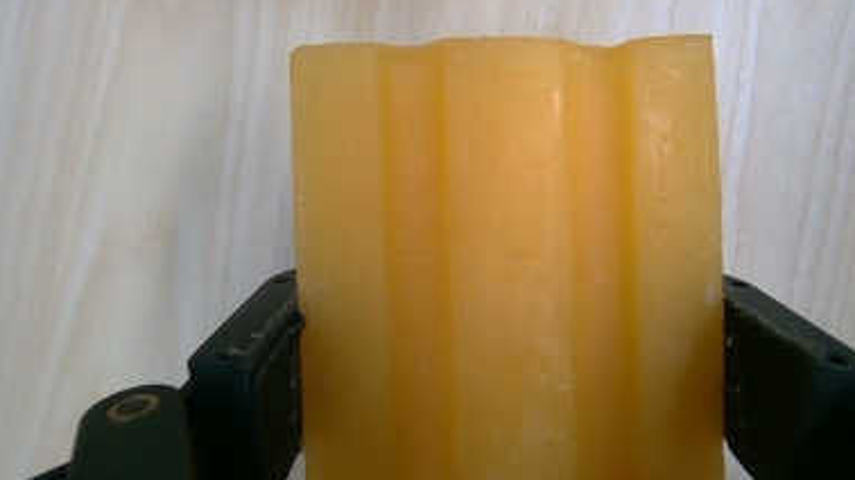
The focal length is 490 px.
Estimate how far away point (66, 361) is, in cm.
14.4
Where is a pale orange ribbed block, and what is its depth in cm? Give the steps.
Position in the image: (510, 263)
Endpoints: (300, 295), (721, 283)
Apparent size = √((721 − 300)² + (295 − 283)²) = 421 px
Real size ≈ 6.8 cm
Depth = focal length × real size ÷ apparent size = 490 × 6.8 ÷ 421 = 7.9 cm
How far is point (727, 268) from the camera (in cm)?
13.6
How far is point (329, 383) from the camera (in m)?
0.079
